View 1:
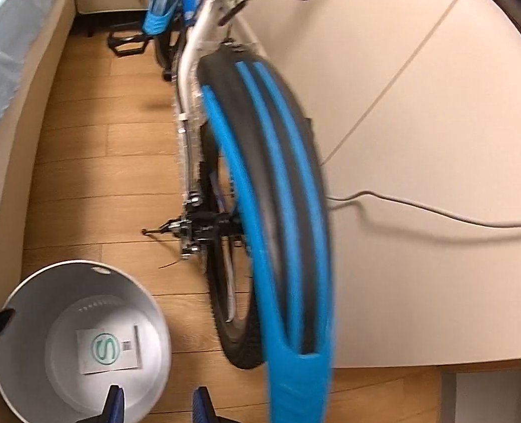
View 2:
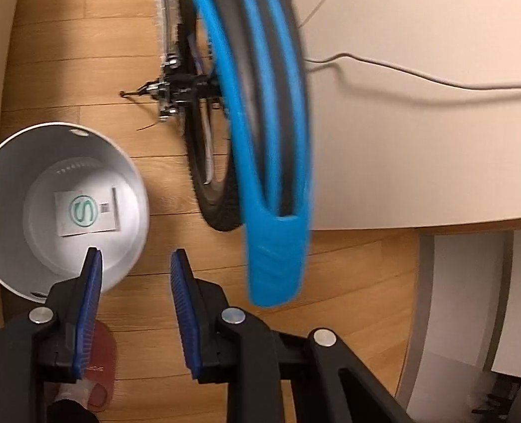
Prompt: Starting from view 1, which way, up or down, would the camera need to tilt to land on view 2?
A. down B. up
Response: A

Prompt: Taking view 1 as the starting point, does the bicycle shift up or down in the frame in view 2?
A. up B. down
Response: A

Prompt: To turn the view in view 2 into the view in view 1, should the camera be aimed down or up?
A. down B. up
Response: B

